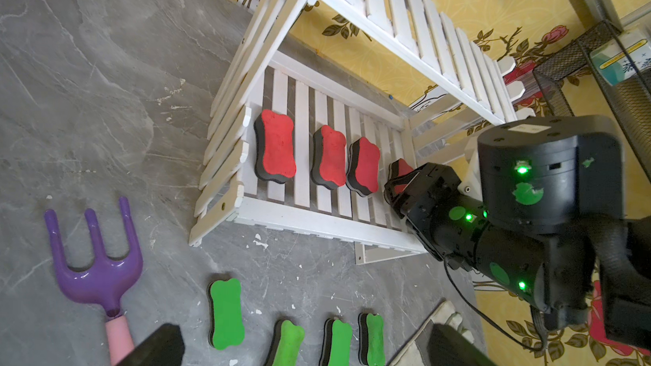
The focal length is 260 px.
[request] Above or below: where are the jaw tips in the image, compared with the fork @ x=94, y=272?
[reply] Below.
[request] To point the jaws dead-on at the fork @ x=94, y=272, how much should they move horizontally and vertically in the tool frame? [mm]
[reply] Left 214 mm and down 105 mm.
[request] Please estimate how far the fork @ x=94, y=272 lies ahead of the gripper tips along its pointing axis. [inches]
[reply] Roughly 5.6 in.
